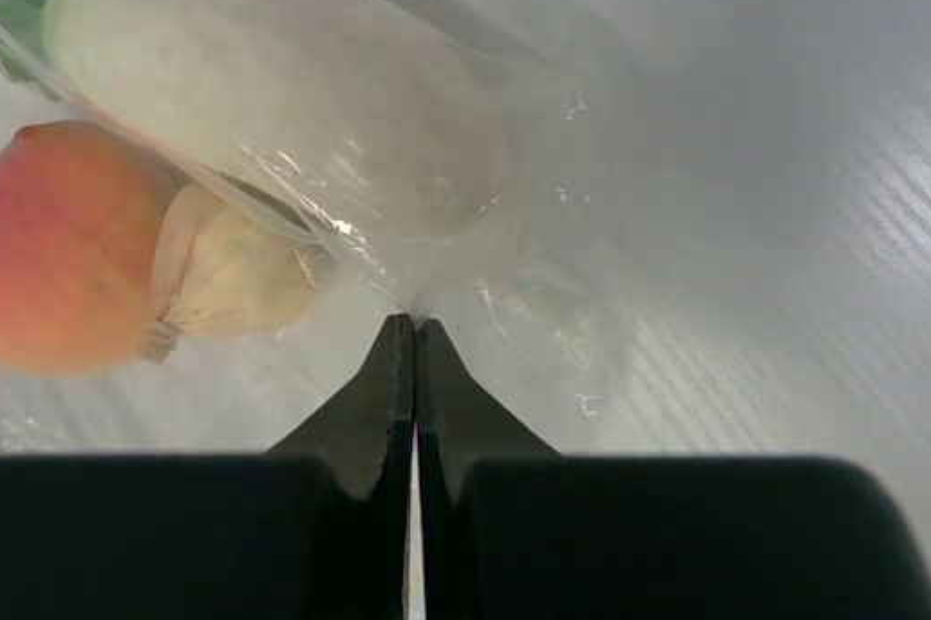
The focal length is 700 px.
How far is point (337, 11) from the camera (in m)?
0.170
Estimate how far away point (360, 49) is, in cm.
16.7
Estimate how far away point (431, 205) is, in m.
0.165
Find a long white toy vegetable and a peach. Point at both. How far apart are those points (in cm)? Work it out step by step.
Long white toy vegetable: pixel (253, 64), depth ≈ 16.4 cm
Peach: pixel (31, 257), depth ≈ 17.6 cm
Gap in the image plane ≈ 7.5 cm
Depth gap = 17.6 − 16.4 = 1.2 cm
Distance = √(gap in the image plane² + depth gap²) = √(7.5² + 1.2²) = 7.6 cm
